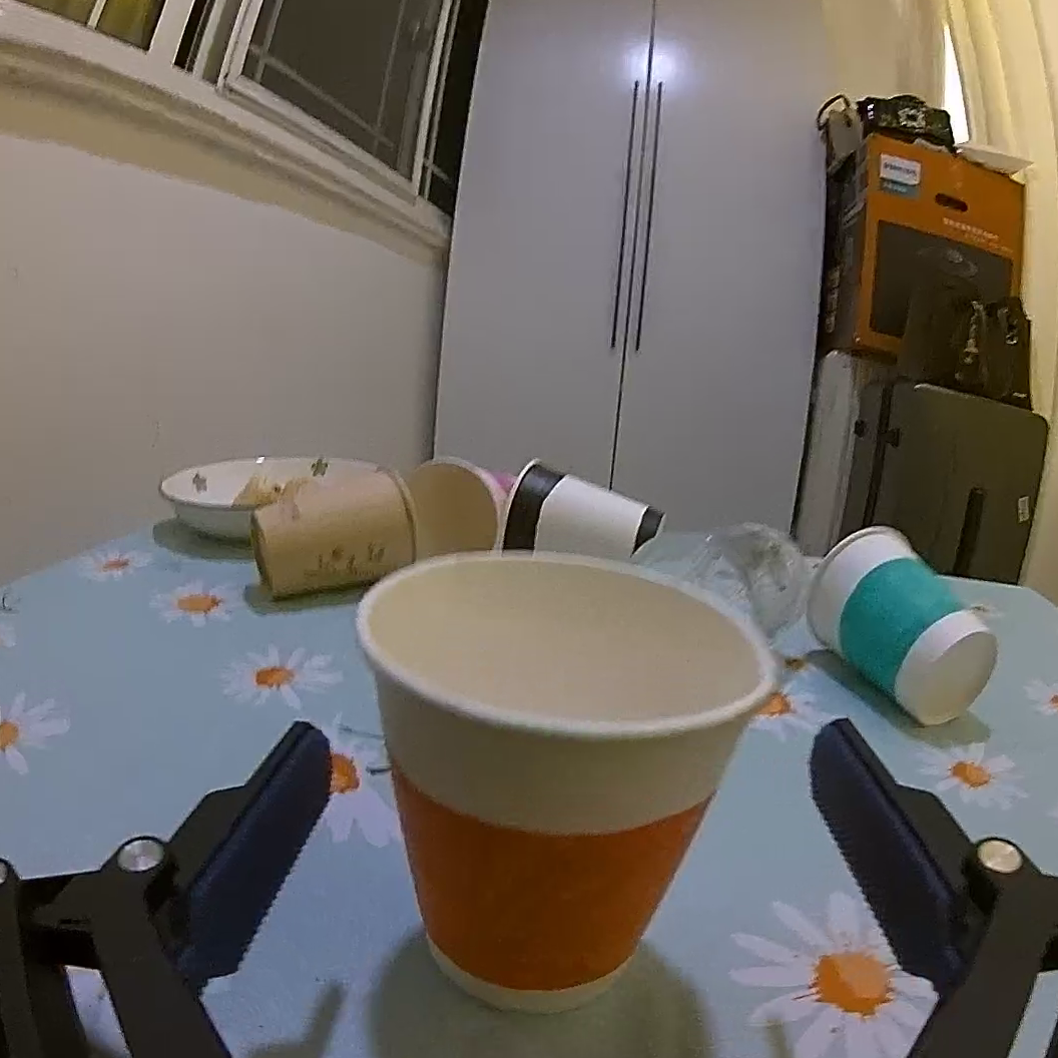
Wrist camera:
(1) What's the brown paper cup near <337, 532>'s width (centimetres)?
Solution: 6.1 centimeters.
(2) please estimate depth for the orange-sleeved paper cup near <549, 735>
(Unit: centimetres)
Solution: 7.9 centimeters.
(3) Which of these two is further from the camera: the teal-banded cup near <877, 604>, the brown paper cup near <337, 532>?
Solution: The brown paper cup.
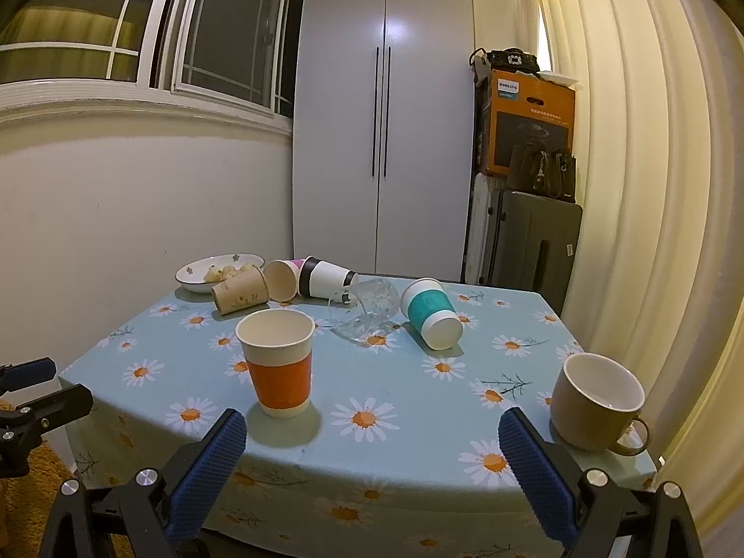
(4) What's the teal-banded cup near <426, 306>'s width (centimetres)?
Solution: 6.0 centimeters.
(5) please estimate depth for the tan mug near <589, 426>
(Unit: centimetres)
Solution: 22.6 centimeters.
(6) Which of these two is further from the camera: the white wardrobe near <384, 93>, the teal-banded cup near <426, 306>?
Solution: The white wardrobe.
